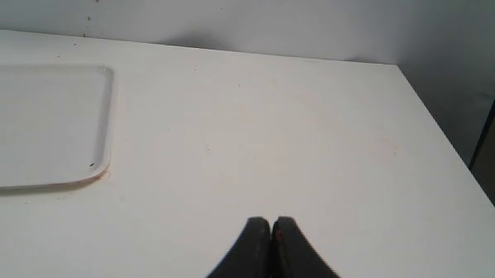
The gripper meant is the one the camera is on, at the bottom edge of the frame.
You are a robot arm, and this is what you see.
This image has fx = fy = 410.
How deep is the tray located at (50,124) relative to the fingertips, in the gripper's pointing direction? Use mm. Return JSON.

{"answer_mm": 349}

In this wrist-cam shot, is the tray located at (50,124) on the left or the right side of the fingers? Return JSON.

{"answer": "left"}

